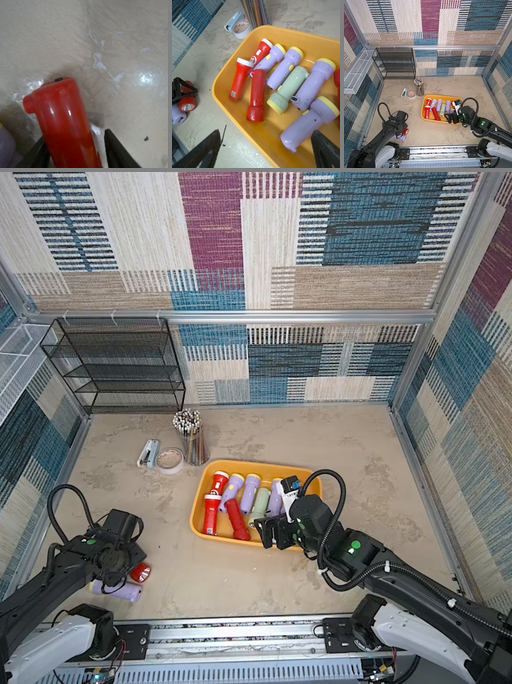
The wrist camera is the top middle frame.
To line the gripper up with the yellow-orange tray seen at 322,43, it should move 127 mm to the right and 67 mm up.
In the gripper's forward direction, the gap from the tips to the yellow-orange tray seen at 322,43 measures 169 mm.
